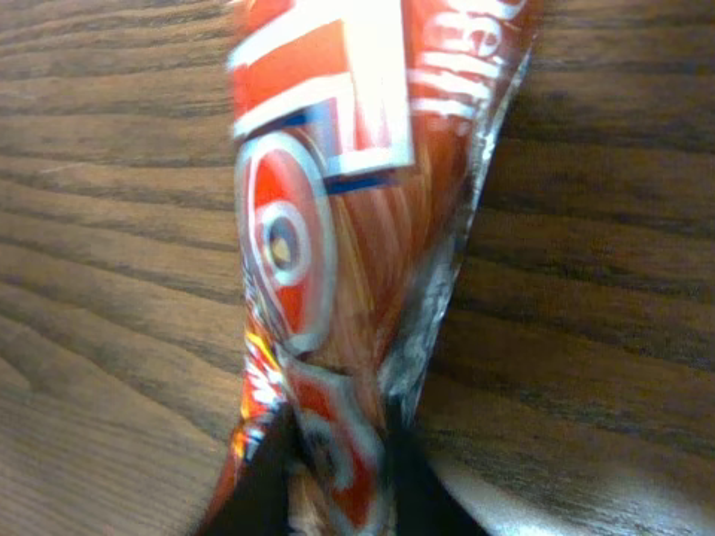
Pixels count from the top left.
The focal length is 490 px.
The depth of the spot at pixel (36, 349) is 0.144 m.
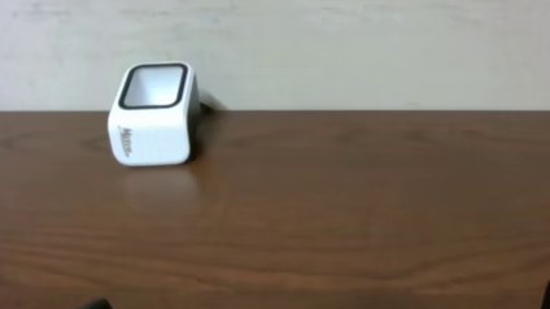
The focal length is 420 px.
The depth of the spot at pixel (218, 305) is 0.311 m.
